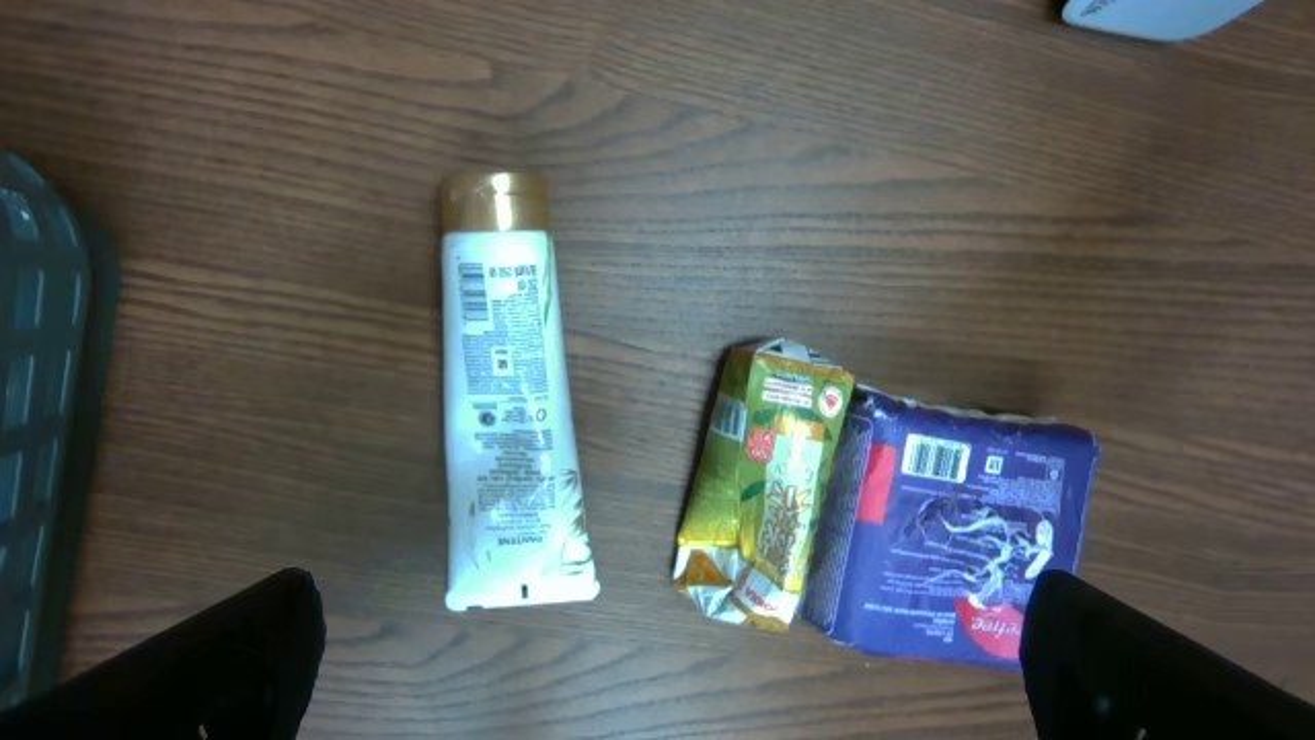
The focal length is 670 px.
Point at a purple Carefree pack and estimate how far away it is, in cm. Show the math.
Location: (960, 484)
Endpoints: (823, 510), (1077, 559)
Apparent size = √((1077 - 823)² + (559 - 510)²) = 259 px
Real size ≈ 13.1 cm
Distance from the camera = focal length · real size / apparent size = 670 · 13.1 / 259 = 33.9 cm
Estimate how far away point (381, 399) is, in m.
0.33
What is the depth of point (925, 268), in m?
0.36
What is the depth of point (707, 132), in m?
0.34
